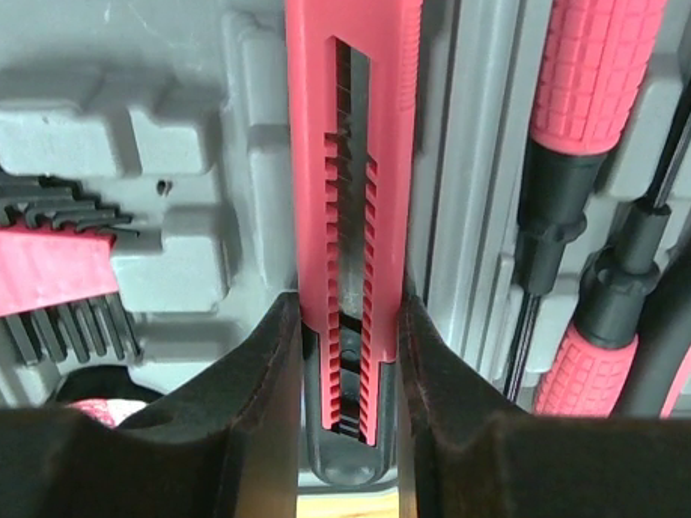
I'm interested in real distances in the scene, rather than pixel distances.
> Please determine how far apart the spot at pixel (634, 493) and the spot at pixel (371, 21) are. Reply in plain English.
Taking depth into account, the spot at pixel (634, 493) and the spot at pixel (371, 21) are 86mm apart.
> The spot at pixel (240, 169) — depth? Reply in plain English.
Judging by eye, the spot at pixel (240, 169) is 138mm from the camera.
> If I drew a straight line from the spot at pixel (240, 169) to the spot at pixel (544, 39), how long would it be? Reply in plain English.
The 3D distance between the spot at pixel (240, 169) and the spot at pixel (544, 39) comes to 72mm.
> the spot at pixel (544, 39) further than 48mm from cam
Yes
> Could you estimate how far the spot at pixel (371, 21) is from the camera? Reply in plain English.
Relative to the camera, the spot at pixel (371, 21) sits at a depth of 98mm.
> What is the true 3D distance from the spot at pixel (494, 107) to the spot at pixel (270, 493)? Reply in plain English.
From the spot at pixel (494, 107) to the spot at pixel (270, 493) it is 82mm.
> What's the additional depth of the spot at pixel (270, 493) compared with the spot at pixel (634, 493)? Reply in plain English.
The difference in camera distance, the spot at pixel (270, 493) minus the spot at pixel (634, 493), is 60mm.
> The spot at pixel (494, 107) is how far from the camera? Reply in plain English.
In camera coordinates, the spot at pixel (494, 107) has a depth of 117mm.
